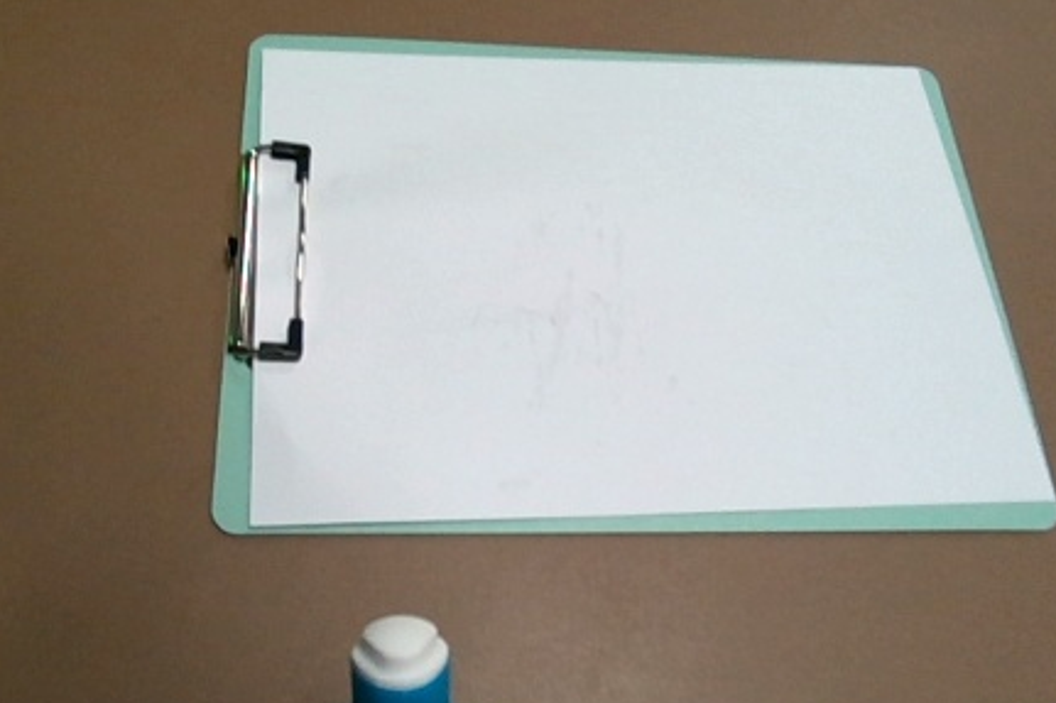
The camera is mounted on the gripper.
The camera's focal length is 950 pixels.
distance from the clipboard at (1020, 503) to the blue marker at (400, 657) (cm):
30.3
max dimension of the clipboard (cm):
30.9
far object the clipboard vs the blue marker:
clipboard
